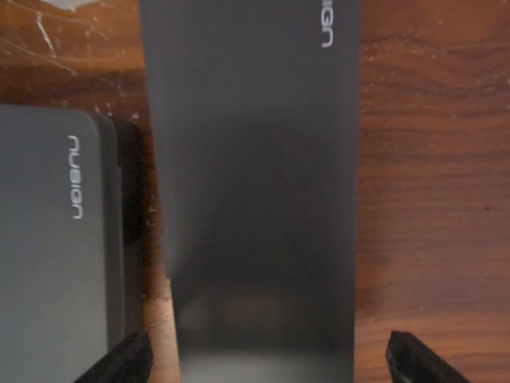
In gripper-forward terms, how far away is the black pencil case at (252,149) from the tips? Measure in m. 0.026
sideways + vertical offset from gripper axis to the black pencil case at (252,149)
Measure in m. 0.002 left; 0.063 up
